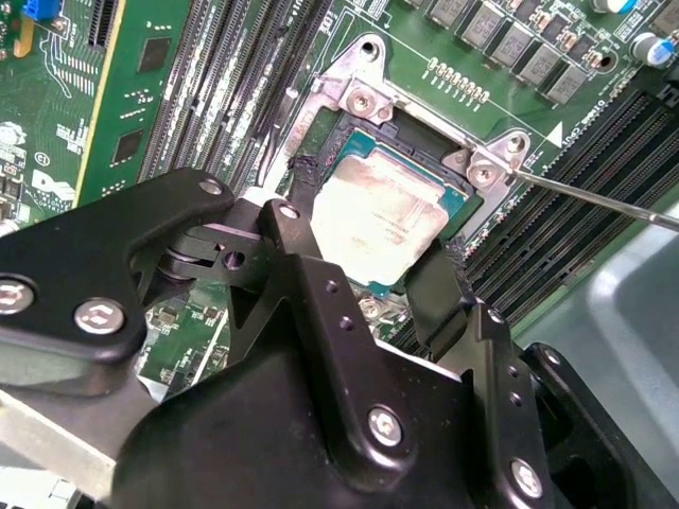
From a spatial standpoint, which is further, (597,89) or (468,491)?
(597,89)

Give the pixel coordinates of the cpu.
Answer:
(378,212)

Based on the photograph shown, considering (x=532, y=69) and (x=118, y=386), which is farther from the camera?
(x=532, y=69)

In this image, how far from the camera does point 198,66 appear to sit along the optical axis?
12.5cm

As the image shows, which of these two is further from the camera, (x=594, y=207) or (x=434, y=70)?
(x=594, y=207)

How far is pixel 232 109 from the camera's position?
132 millimetres

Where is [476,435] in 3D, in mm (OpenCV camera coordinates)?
(25, 33, 75)

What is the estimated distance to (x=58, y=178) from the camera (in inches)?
6.00

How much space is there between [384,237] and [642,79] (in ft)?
0.293

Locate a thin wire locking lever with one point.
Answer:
(610,204)

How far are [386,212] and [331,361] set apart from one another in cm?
8.2

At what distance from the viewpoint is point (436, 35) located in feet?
0.393

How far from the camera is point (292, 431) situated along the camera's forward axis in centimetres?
6.2

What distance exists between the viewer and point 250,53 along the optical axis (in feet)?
0.404

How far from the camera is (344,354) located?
0.071 metres

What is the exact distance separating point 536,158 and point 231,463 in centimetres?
13.1

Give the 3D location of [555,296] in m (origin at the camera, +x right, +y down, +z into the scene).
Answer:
(0.089, 0.018, 0.171)

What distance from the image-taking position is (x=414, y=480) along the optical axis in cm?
6.4

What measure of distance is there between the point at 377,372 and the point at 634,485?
0.190 feet
